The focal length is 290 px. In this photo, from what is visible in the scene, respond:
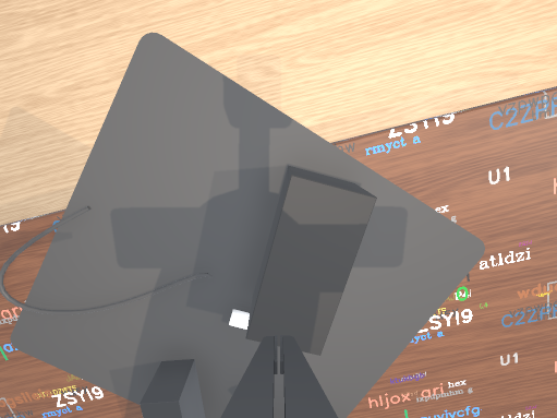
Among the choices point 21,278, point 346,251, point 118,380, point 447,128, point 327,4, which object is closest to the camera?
point 346,251

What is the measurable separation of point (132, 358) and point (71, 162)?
820mm

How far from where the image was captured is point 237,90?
0.927 ft

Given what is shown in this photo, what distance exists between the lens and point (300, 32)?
2.740 ft

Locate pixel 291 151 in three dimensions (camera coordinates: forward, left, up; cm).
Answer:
(29.7, -1.3, 6.0)

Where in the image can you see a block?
[173, 392]

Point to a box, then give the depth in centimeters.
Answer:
(309,258), 24.7 centimeters

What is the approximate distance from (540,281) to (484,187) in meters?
0.139

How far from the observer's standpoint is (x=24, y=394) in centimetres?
37.5

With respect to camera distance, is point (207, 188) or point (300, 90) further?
point (300, 90)

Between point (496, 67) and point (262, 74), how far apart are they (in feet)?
2.298

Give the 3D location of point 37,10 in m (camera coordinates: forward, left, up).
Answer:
(0.822, 0.688, 0.567)

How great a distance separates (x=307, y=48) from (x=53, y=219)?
791mm

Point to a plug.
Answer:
[239,319]

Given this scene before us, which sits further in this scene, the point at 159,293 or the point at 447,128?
the point at 159,293

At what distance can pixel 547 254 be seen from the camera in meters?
0.326

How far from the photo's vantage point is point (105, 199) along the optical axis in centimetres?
31.0

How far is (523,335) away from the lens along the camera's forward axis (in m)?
0.352

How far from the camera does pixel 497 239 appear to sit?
32.1cm

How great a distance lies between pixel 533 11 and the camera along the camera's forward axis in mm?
821
